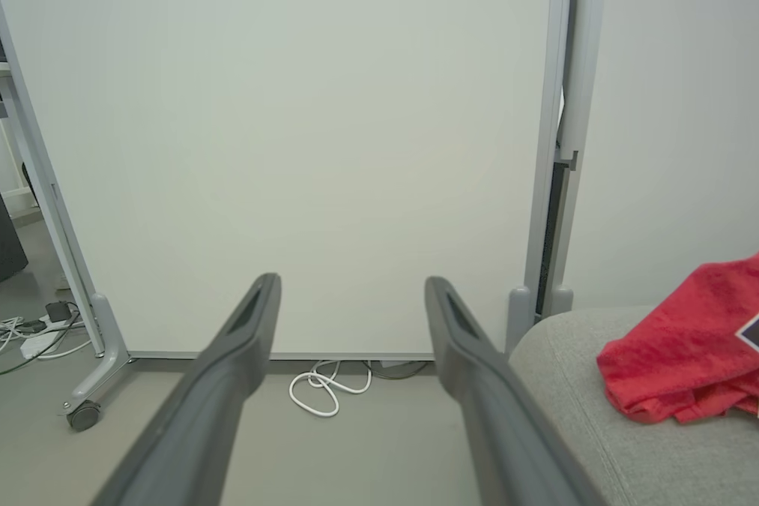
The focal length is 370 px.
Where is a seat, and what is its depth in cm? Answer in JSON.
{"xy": [727, 477], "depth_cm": 22.4}
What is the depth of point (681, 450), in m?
0.25
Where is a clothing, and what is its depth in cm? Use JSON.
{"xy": [733, 343], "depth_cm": 24.7}
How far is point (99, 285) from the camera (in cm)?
85.3
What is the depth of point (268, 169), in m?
0.69
